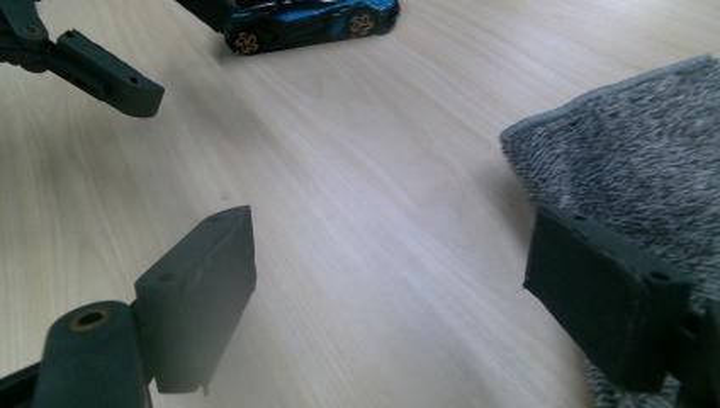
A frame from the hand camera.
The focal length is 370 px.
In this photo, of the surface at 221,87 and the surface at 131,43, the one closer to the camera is the surface at 221,87.
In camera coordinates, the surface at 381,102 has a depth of 10 inches.
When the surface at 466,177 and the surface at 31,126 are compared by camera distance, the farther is the surface at 31,126.
